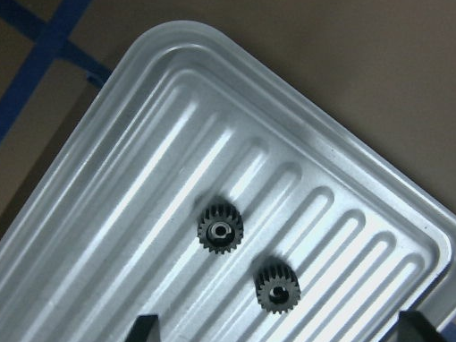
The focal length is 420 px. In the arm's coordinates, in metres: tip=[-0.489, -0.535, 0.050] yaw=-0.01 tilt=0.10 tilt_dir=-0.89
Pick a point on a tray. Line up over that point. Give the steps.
Tray: pixel (253, 102)
Where the gripper would land: (265, 281)
Error right in the image ~ -0.004 m
Error up in the image ~ 0.084 m
Image right, in the arm's axes = (cos(yaw), sin(yaw)) = (cos(-0.01), sin(-0.01)) = (1.000, -0.010)
Image up, in the arm's axes = (-sin(yaw), cos(yaw)) = (0.010, 1.000)
Move = error right * image right + error up * image up = -0.004 * (1.000, -0.010) + 0.084 * (0.010, 1.000) = (-0.003, 0.084) m
New position = tip + move = (-0.489, -0.535) + (-0.003, 0.084) = (-0.492, -0.451) m
Length of the move = sqrt((-0.003)**2 + 0.084**2) = 0.084 m
Already lined up (within 0.02 m)? 0.084 >= 0.02, so no
